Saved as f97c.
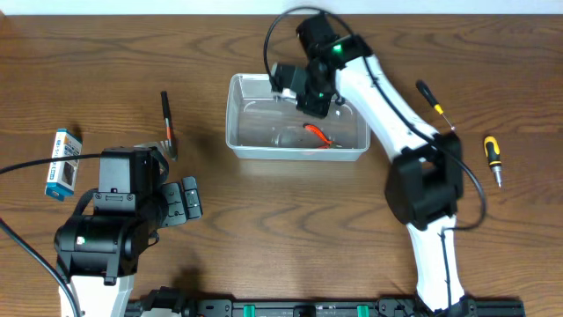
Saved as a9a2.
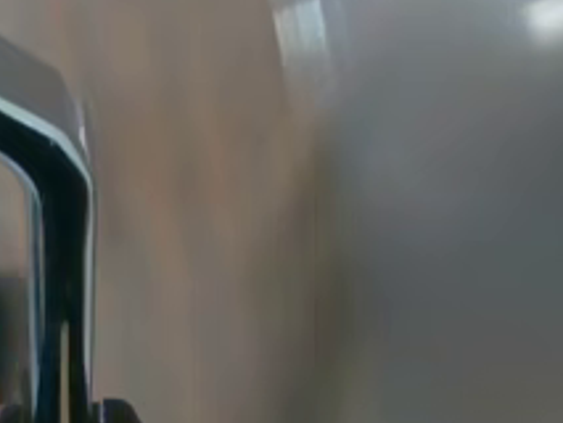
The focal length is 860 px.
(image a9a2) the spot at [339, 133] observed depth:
18 cm
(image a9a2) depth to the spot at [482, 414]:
21 cm
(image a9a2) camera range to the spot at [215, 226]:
18 cm
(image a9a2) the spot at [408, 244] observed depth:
19 cm
